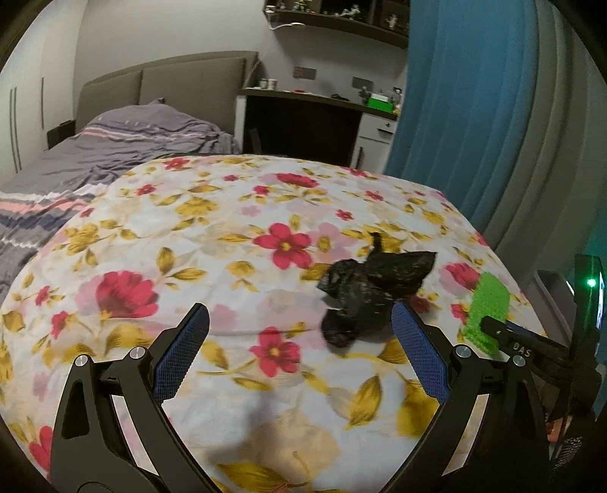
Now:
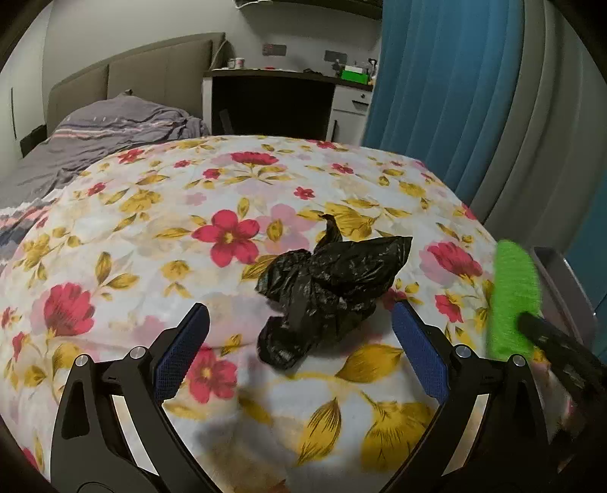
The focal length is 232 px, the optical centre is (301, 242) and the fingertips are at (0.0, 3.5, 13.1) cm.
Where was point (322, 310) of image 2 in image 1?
[374, 299]
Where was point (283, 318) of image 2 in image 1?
[339, 310]
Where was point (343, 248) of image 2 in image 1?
[387, 257]
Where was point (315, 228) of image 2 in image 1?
[356, 245]
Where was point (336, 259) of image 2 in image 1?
[383, 264]
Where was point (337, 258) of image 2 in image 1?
[383, 264]
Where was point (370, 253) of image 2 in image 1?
[407, 262]
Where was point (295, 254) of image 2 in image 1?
[347, 262]
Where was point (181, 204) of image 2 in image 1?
[238, 214]
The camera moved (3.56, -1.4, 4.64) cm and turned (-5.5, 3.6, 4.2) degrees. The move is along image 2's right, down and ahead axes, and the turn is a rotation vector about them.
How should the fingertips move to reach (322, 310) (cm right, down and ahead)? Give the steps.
Same point in image 1: (374, 299)
Lens distortion: too large to triangulate
Depth ≈ 12.5 cm
Right of the camera ≈ 1.2 cm
Down from the camera ≈ 3.8 cm
From the fingertips = (right, down, depth) − fingertips = (1.2, 3.8, 12.5) − (0.0, 3.5, 13.1) = (1.2, 0.3, -0.6) cm
Between the fingers? yes
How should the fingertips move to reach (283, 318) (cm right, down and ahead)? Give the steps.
Same point in image 1: (339, 310)
Lens distortion: too large to triangulate
Depth ≈ 15.0 cm
Right of the camera ≈ -1.2 cm
Down from the camera ≈ 5.2 cm
From the fingertips = (right, down, depth) − fingertips = (-1.2, 5.2, 15.0) − (0.0, 3.5, 13.1) = (-1.2, 1.7, 1.9) cm
Between the fingers? no
